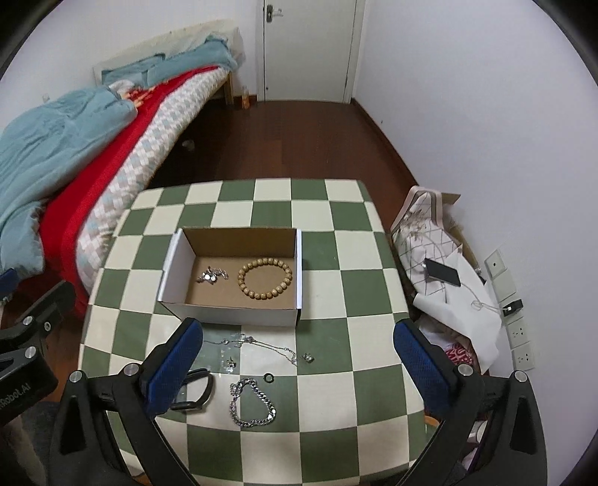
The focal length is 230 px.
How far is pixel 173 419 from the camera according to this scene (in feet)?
0.712

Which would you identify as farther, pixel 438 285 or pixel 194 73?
pixel 194 73

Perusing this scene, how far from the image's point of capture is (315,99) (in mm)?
1904

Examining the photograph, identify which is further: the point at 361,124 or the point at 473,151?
the point at 361,124

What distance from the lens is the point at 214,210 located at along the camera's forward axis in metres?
0.424

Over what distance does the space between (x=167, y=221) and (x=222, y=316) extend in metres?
0.255

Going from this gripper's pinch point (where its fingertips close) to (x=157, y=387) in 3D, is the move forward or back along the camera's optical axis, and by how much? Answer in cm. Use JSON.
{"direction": "back", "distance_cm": 7.0}

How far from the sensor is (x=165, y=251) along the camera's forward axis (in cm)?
36.6

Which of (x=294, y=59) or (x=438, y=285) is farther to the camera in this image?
(x=294, y=59)

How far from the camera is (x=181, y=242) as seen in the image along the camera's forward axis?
1.007 feet

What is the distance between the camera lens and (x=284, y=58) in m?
1.513

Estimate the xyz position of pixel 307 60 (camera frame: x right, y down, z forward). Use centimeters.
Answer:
(8.5, -174.5, 154.0)

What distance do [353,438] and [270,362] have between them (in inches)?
6.11

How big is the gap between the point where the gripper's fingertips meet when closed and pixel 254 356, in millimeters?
191

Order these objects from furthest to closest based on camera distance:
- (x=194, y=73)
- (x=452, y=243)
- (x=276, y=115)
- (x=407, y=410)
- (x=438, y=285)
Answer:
(x=276, y=115)
(x=194, y=73)
(x=452, y=243)
(x=438, y=285)
(x=407, y=410)

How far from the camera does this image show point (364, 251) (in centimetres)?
38.6

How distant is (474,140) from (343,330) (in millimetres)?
893

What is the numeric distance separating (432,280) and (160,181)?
1.428 metres

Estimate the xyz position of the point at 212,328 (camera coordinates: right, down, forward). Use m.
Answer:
(-0.120, 0.105, 0.298)

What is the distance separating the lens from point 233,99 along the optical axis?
1.800m

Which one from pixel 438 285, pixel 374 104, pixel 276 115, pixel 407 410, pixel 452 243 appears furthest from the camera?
pixel 276 115

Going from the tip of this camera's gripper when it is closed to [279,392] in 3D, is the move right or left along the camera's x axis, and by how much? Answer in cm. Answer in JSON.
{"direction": "left", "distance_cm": 2.4}

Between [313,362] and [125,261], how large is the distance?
0.376m

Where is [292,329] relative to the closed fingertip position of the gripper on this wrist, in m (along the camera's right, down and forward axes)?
(-0.009, 0.068, 0.176)

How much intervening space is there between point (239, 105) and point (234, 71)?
16.36 inches

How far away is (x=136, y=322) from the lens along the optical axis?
0.289m

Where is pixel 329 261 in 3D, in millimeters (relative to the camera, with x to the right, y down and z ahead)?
(52, 12, 371)
